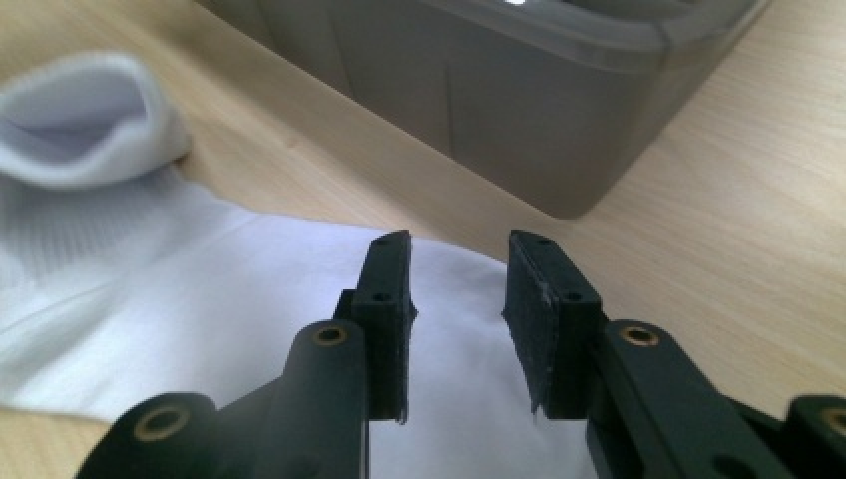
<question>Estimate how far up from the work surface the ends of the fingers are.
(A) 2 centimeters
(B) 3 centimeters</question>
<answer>B</answer>
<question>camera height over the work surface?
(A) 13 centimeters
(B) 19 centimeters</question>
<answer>A</answer>
